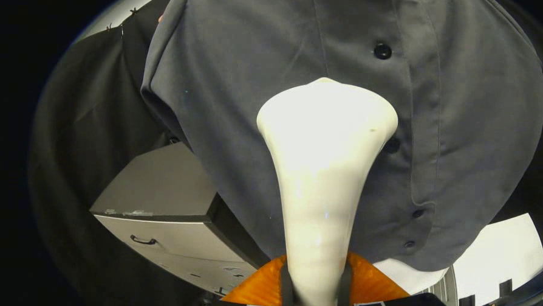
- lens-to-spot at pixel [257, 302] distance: 69 mm.
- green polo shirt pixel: Not in view.
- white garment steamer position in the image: [325, 190]
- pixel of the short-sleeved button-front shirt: [347, 69]
